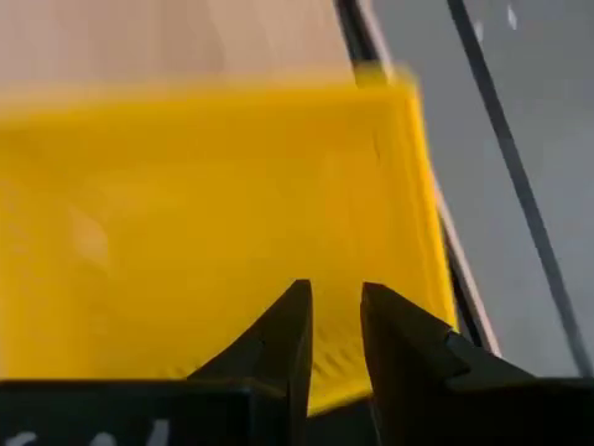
Which is closest to the camera between point column 585, row 394 and the yellow basket at column 194, row 212?
Answer:
point column 585, row 394
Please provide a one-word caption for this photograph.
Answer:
Container
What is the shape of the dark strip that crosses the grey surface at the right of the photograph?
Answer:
Long, narrow and straight
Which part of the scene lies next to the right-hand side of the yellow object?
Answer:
A grey surface with a dark strip across it lies next to the right-hand side of the yellow object.
Tell me how far into the scene point column 71, row 61 sits, measured from the camera. Measure in millimetres. No need to be exact. Write numbers in words.
Answer:
one hundred eighty-three millimetres
Find the distance between point column 163, row 66 and the camera. Measure in millimetres. No need to be exact. Write numbers in words.
Answer:
one hundred ninety-eight millimetres
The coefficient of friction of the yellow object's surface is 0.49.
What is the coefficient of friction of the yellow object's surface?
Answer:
0.49
